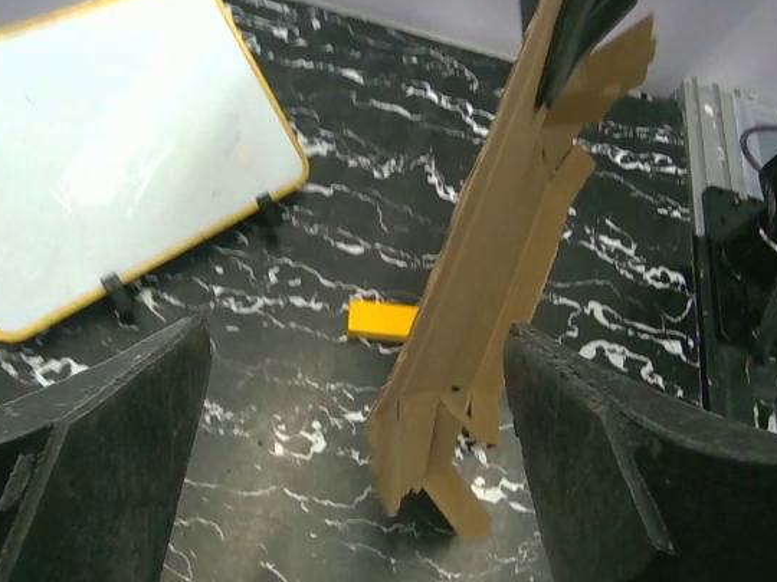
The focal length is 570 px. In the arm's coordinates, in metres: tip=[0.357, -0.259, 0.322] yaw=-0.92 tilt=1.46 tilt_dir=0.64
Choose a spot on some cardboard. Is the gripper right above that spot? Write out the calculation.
Cardboard: pixel (488, 278)
Spot straight below the gripper: (298, 524)
Gap right in the image ~ 0.075 m
Gap up in the image ~ 0.081 m
Image right, in the arm's axes = (cos(yaw), sin(yaw)) = (cos(-0.92), sin(-0.92)) = (0.606, -0.796)
Image up, in the arm's axes = (-sin(yaw), cos(yaw)) = (0.796, 0.606)
Move = gap right * image right + gap up * image up = 0.075 * (0.606, -0.796) + 0.081 * (0.796, 0.606) = (0.110, -0.011) m
New position = tip + move = (0.357, -0.259) + (0.110, -0.011) = (0.467, -0.270) m
Distance to move = sqrt(0.110**2 + (-0.011)**2) = 0.111 m
Lined up (within 0.02 m)? 0.111 >= 0.02, so no
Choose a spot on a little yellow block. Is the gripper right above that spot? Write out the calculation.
Little yellow block: pixel (373, 321)
Spot straight below the gripper: (298, 524)
Gap right in the image ~ 0.051 m
Gap up in the image ~ 0.159 m
Image right, in the arm's axes = (cos(yaw), sin(yaw)) = (cos(-0.92), sin(-0.92)) = (0.606, -0.796)
Image up, in the arm's axes = (-sin(yaw), cos(yaw)) = (0.796, 0.606)
Move = gap right * image right + gap up * image up = 0.051 * (0.606, -0.796) + 0.159 * (0.796, 0.606) = (0.157, 0.056) m
New position = tip + move = (0.357, -0.259) + (0.157, 0.056) = (0.514, -0.203) m
Distance to move = sqrt(0.157**2 + 0.056**2) = 0.167 m
Lined up (within 0.02 m)? 0.167 >= 0.02, so no
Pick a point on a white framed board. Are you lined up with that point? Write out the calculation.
White framed board: pixel (91, 138)
Spot straight below the gripper: (298, 524)
Gap right in the image ~ -0.189 m
Gap up in the image ~ 0.265 m
Image right, in the arm's axes = (cos(yaw), sin(yaw)) = (cos(-0.92), sin(-0.92)) = (0.606, -0.796)
Image up, in the arm's axes = (-sin(yaw), cos(yaw)) = (0.796, 0.606)
Move = gap right * image right + gap up * image up = -0.189 * (0.606, -0.796) + 0.265 * (0.796, 0.606) = (0.096, 0.311) m
New position = tip + move = (0.357, -0.259) + (0.096, 0.311) = (0.453, 0.052) m
Distance to move = sqrt(0.096**2 + 0.311**2) = 0.325 m
Lined up (within 0.02 m)? 0.325 >= 0.02, so no
